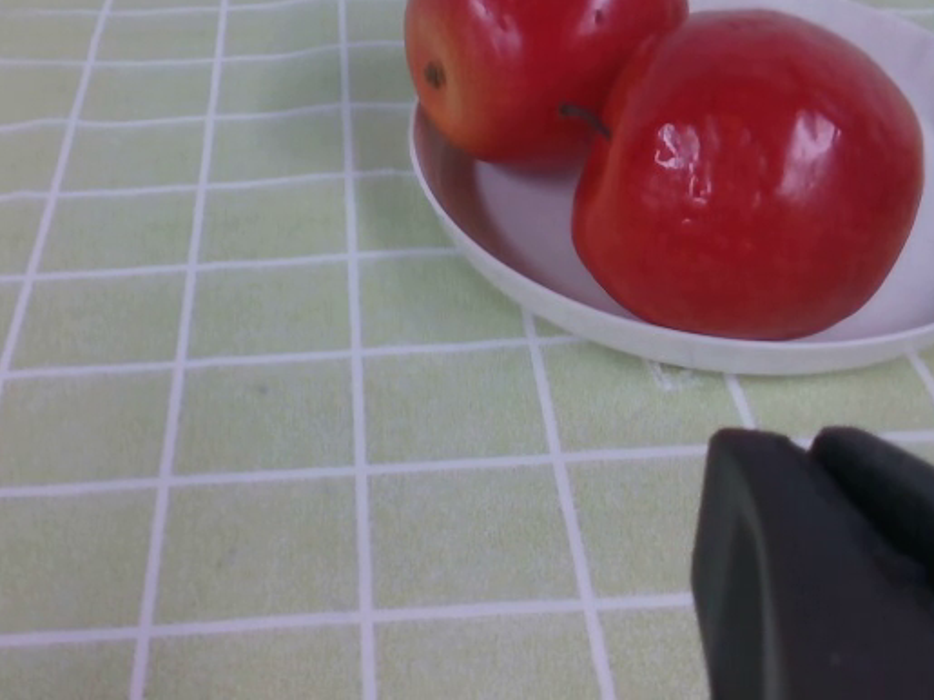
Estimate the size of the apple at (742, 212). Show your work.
Physical span: about 8.1 cm
Edges: (702, 333), (806, 20)
Span in the image = sqrt((806 - 702)^2 + (333 - 20)^2) = 330 px
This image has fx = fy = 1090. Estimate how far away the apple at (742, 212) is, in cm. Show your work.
Depth = focal length * physical span / span in the image = 1090 * 8.1 / 330 = 26.8 cm
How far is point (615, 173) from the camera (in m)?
0.26
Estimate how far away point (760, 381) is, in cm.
28.1
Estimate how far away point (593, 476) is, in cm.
26.2
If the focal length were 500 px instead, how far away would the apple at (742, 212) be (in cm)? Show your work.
Depth = focal length * physical span / span in the image = 500 * 8.1 / 330 = 12.3 cm
